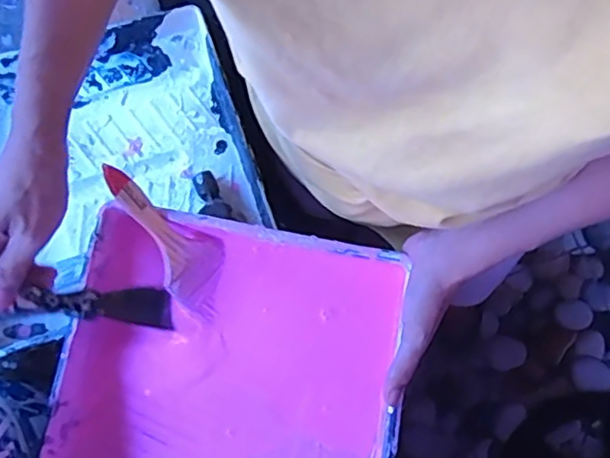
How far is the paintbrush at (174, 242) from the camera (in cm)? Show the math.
Edges: (117, 168), (205, 320)
Physical span parallel to the image plane ≈ 15.1 cm
Apparent span = √((205 - 117)² + (320 - 168)²) = 176 px
Focal length ≈ 600 px
Depth = focal length × physical span / apparent span = 600 × 15.1 / 176 = 51.5 cm
